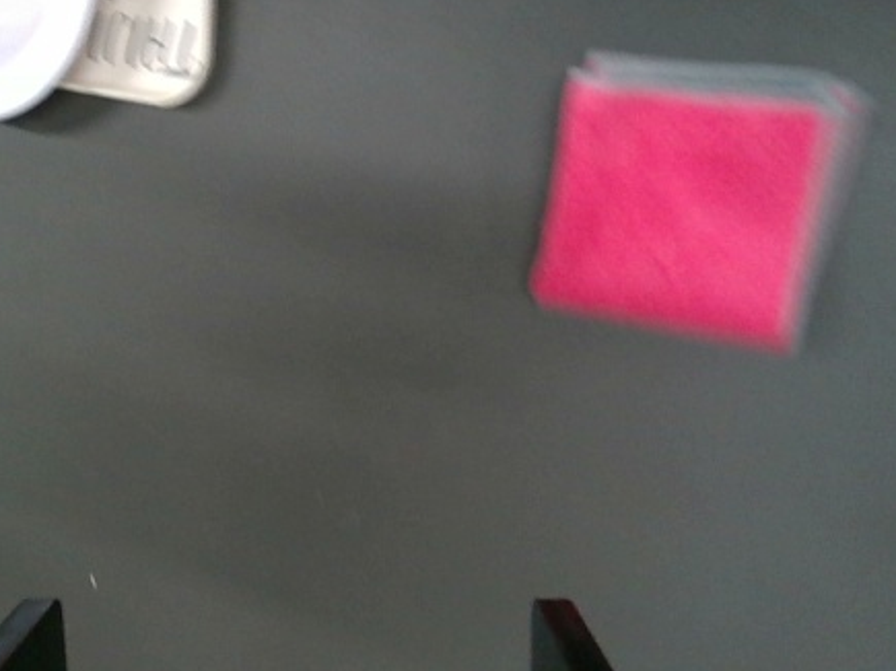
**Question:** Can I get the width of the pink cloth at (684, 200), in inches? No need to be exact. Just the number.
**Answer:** 5

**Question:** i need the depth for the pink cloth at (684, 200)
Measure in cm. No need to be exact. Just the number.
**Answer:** 36

